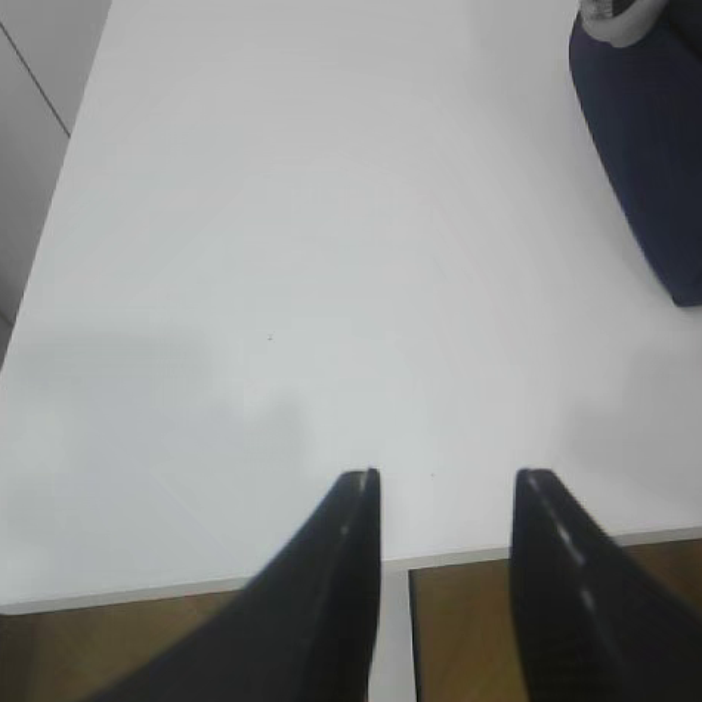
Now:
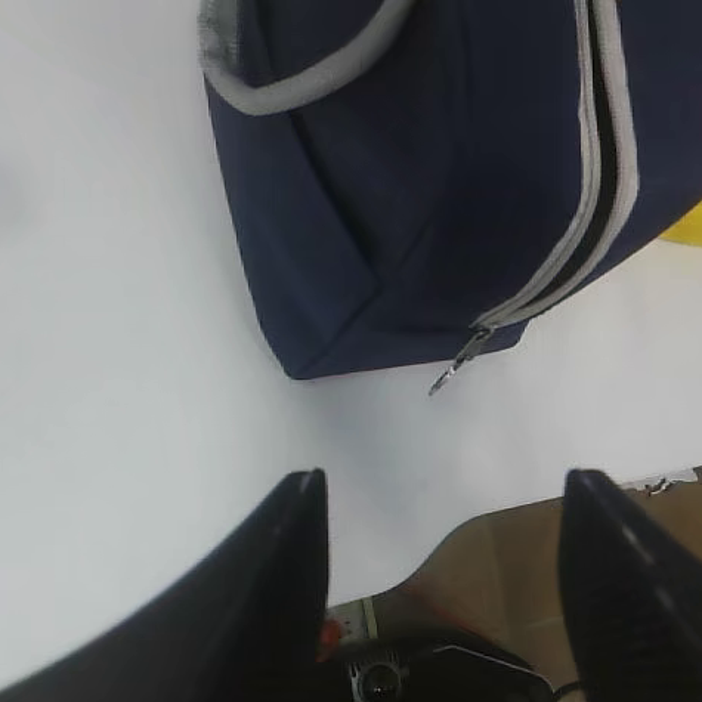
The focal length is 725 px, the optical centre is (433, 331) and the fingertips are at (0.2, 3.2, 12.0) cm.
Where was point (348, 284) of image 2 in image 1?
out of view
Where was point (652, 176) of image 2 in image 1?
out of view
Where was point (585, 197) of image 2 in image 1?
out of view
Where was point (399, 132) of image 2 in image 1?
out of view
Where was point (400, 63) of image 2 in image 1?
out of view
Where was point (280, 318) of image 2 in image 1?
[663, 236]
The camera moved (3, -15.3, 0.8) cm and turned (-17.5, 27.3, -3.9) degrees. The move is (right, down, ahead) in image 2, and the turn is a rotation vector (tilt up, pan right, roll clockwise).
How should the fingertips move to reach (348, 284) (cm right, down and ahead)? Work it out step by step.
Match in image 1: out of view, so can't triangulate
Depth ~ 28.6 cm
Right of the camera = (x - centre x) * depth / focal length = (348 - 433) * 28.6 / 725 = -3.4 cm
Down from the camera = (y - centre y) * depth / focal length = (284 - 331) * 28.6 / 725 = -1.9 cm
Offset = (right, down, depth) - fingertips = (-3.4, -1.9, 28.6) - (0.2, 3.2, 12.0) = (-3.6, -5.1, 16.6) cm
If I closed now, would that point be between the fingertips? no
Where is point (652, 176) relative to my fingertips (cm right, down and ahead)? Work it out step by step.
Match in image 1: out of view, so can't triangulate
Depth ~ 24.1 cm
Right of the camera = (x - centre x) * depth / focal length = (652 - 433) * 24.1 / 725 = 7.3 cm
Down from the camera = (y - centre y) * depth / focal length = (176 - 331) * 24.1 / 725 = -5.2 cm
Offset = (right, down, depth) - fingertips = (7.3, -5.2, 24.1) - (0.2, 3.2, 12.0) = (7.1, -8.4, 12.1) cm
If I closed now, would that point be between the fingertips? no
